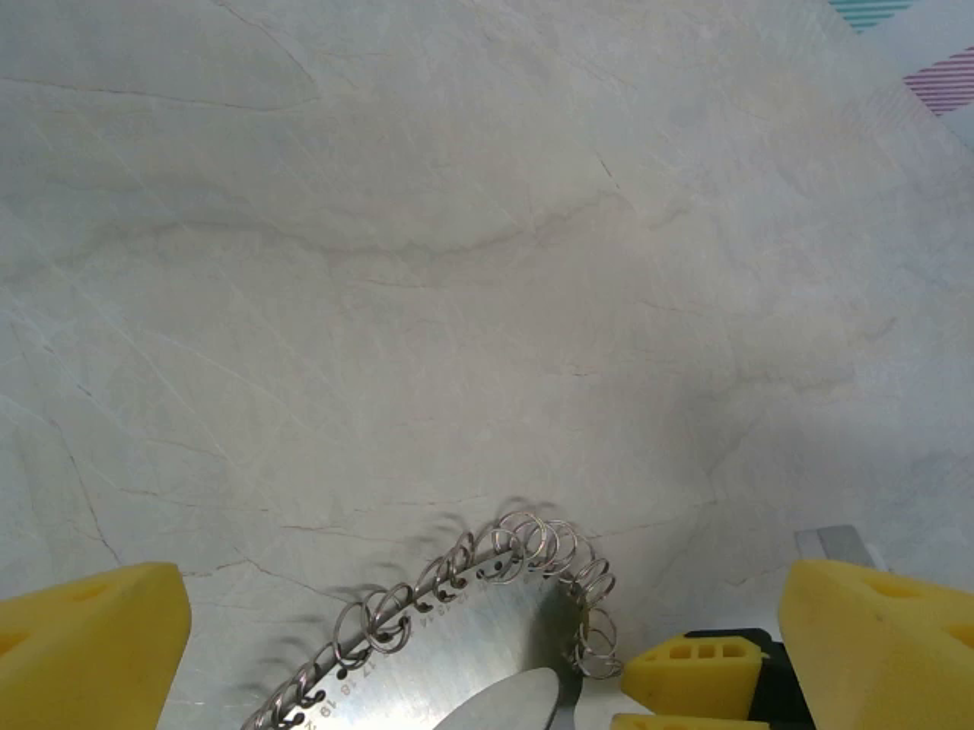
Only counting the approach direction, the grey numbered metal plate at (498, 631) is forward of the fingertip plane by 11.3 centimeters.
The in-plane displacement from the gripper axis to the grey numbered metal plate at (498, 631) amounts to 0.8 centimeters right and 14.4 centimeters down.
